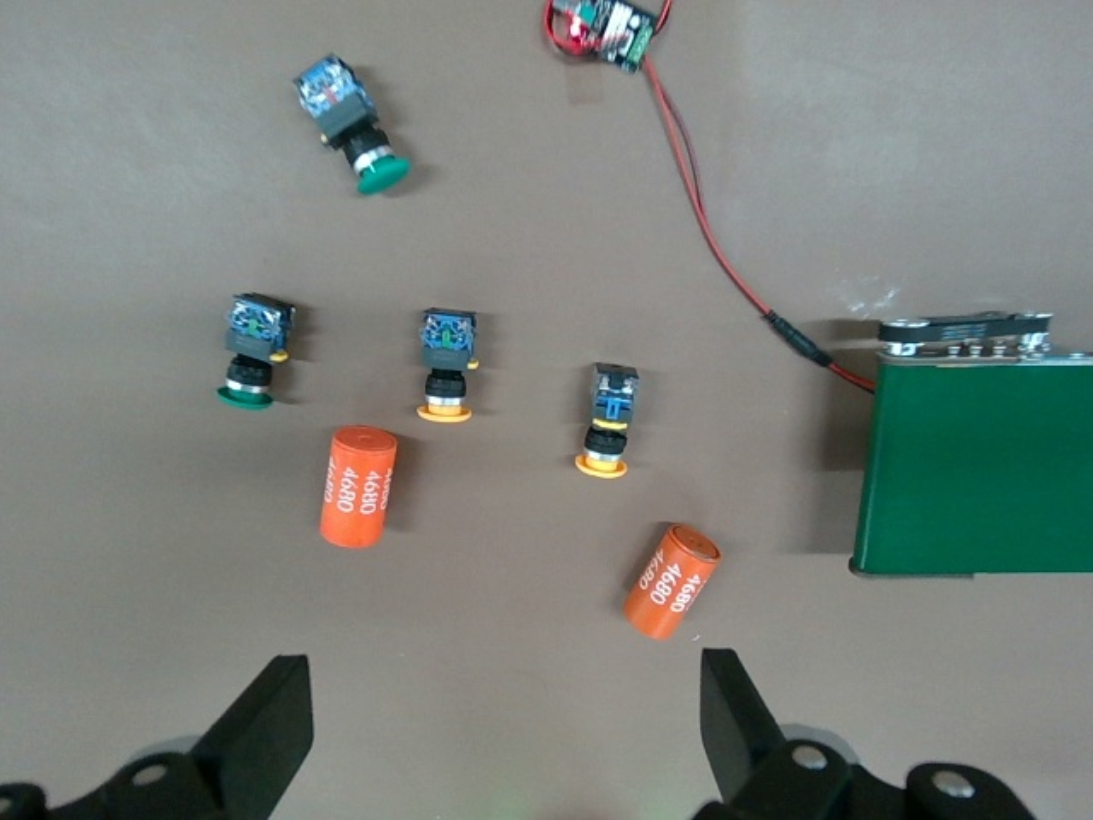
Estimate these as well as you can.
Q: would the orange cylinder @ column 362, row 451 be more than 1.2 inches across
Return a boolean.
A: True
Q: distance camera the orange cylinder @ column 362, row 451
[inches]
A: I'd say 18 inches.
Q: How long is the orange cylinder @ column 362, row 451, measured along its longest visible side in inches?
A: About 4 inches.
